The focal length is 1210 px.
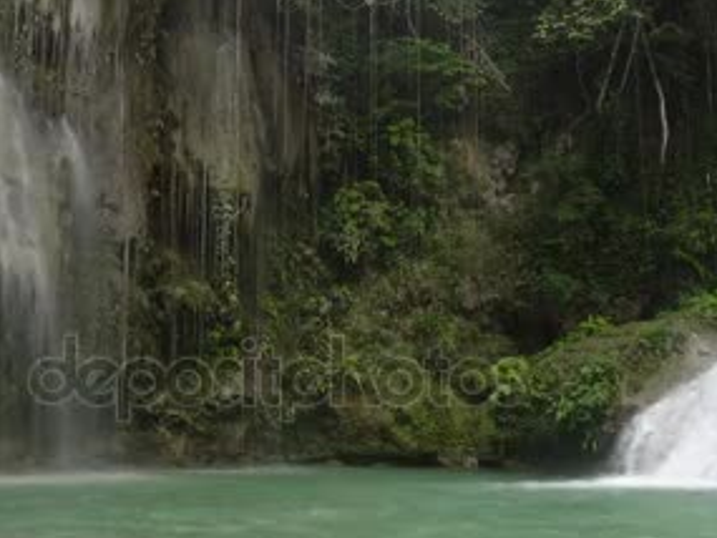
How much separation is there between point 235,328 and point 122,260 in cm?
162

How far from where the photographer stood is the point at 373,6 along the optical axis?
16469 millimetres

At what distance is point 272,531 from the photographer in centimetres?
702

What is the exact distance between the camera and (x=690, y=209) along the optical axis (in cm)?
1618

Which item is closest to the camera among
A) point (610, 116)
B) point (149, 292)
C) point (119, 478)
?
point (119, 478)

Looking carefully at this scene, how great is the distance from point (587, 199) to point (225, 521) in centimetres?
992

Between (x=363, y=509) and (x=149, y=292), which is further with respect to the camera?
(x=149, y=292)

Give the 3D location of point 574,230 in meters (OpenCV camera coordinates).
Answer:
(2.85, -0.52, 16.22)

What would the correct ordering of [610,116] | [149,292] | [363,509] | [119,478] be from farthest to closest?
[610,116]
[149,292]
[119,478]
[363,509]

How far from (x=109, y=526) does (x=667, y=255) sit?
34.2 feet

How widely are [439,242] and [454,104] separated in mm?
2049

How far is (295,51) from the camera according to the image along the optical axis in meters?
16.4

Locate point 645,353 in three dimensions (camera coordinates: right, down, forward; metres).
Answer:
(3.11, 0.91, 13.44)

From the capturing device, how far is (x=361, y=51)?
16778mm

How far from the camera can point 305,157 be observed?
1611 centimetres

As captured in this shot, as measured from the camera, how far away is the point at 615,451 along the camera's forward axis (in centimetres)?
1239

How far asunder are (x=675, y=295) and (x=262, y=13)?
21.6 ft

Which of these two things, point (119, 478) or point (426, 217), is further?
point (426, 217)

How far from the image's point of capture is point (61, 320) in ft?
42.8

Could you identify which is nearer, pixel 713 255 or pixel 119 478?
pixel 119 478

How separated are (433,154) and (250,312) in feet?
11.7

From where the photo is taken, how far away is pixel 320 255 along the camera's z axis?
15.7 metres

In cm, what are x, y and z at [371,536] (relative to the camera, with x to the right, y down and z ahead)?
(7, 150, 686)
